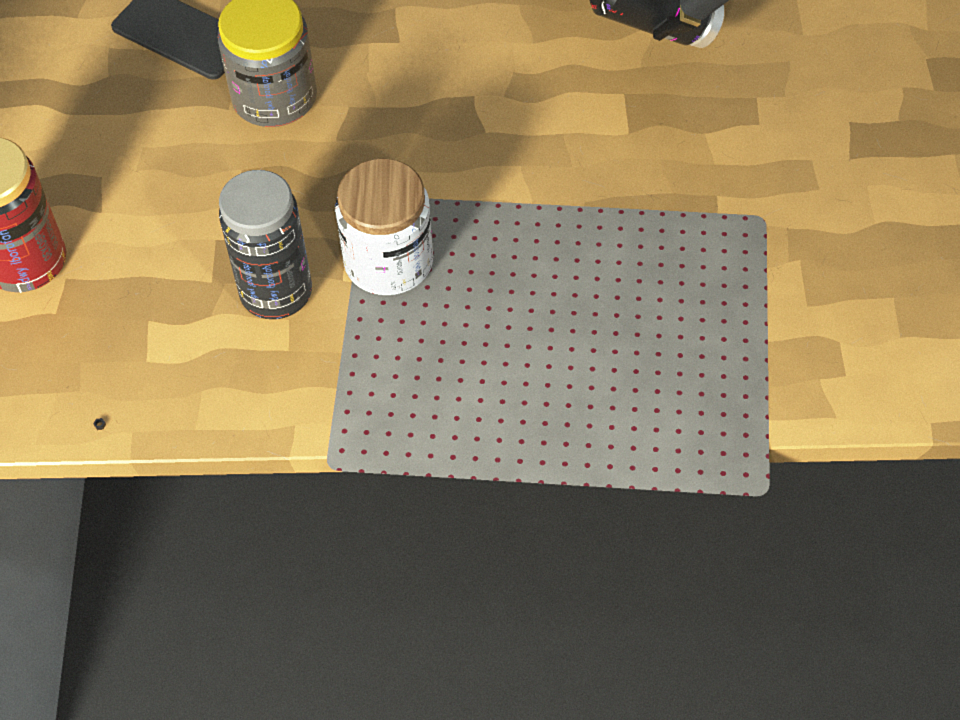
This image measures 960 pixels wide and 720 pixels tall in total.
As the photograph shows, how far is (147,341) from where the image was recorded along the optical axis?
5.294 ft

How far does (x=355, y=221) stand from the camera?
1545mm

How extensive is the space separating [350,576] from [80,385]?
0.950m

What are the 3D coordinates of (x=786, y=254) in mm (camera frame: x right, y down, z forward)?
(298, -103, 1650)

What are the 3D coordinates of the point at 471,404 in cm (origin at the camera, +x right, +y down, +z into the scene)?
(-0.8, 4.1, 157.0)

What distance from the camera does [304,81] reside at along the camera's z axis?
1710 millimetres

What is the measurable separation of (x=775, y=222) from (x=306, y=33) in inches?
19.66

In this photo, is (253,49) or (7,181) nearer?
(7,181)

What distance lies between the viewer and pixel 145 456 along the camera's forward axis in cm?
154.9

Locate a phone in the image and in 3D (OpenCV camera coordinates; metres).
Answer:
(174, 33), at (-0.325, -0.347, 1.804)

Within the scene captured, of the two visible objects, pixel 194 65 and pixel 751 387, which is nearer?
pixel 751 387

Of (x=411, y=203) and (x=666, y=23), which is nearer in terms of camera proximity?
(x=411, y=203)

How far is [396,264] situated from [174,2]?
1.496ft

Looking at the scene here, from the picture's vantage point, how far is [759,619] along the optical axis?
2.427m

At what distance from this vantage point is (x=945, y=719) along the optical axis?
2344mm

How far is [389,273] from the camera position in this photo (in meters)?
1.597

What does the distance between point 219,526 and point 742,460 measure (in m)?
1.178

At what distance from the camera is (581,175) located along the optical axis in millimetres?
1705
